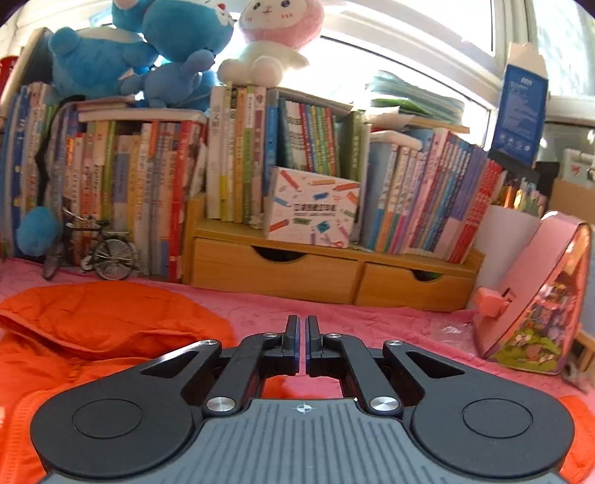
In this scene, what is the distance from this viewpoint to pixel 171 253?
0.357 meters

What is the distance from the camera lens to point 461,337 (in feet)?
1.082

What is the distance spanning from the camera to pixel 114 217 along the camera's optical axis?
13.53 inches

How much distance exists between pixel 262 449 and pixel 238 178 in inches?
15.38

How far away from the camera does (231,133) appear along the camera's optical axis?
36.8 centimetres

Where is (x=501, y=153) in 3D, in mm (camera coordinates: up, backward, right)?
(192, -400, 368)

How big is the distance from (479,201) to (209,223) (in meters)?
0.451

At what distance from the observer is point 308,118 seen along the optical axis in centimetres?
37.4

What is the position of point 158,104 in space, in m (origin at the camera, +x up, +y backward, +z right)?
(0.209, -0.302, -0.201)

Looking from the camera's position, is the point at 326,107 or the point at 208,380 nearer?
the point at 208,380

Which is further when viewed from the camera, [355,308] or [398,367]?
[355,308]

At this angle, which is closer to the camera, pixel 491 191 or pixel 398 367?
pixel 398 367

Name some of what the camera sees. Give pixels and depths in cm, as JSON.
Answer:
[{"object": "wooden drawer box", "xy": [327, 268], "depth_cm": 38.5}, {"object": "pink blanket", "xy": [335, 317], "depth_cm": 33.8}]

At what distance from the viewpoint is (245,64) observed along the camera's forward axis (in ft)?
1.091

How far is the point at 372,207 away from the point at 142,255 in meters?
0.345

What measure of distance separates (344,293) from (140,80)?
43.8cm

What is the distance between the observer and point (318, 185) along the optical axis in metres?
0.346

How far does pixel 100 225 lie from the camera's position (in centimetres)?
33.3
